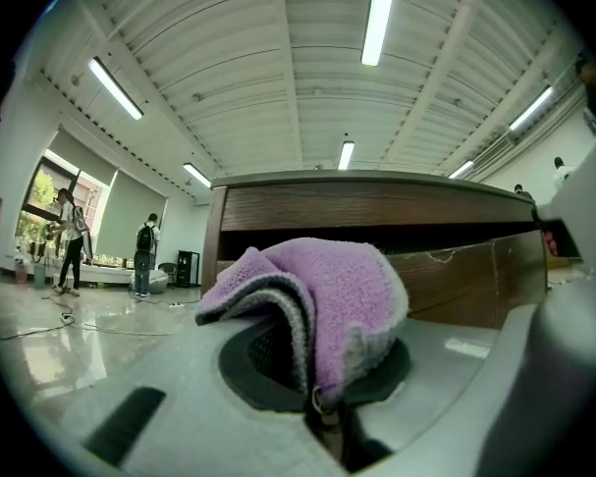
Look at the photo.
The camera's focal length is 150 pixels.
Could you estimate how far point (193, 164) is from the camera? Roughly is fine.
I'd estimate 279 cm.
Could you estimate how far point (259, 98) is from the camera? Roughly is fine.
I'd estimate 159 cm.
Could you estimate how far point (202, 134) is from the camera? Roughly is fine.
I'd estimate 210 cm.
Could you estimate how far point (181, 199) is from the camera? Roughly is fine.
I'd estimate 386 cm.
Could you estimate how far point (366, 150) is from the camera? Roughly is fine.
I'd estimate 262 cm.
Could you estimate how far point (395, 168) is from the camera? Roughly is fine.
I'd estimate 308 cm.
